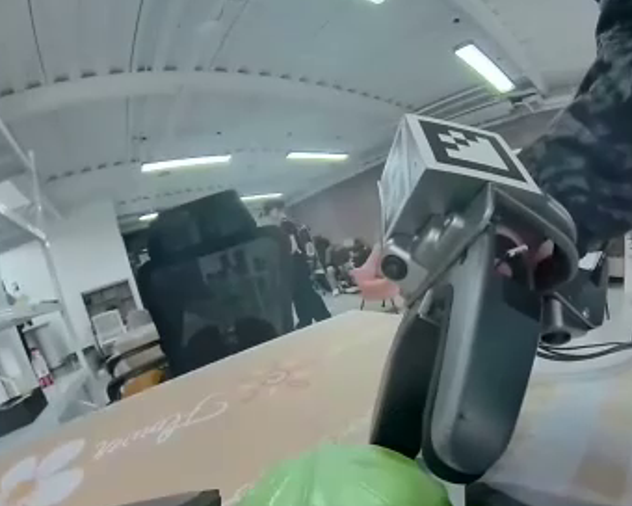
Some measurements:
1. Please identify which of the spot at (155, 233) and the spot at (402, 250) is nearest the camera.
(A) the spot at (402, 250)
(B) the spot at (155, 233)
A
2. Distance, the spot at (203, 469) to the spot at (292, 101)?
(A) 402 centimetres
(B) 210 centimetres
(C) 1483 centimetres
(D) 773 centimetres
A
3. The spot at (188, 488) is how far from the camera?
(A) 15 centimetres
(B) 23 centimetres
A
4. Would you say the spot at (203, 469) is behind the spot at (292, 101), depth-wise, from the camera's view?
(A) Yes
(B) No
B
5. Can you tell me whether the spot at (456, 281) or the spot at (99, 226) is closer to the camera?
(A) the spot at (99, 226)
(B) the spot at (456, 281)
B
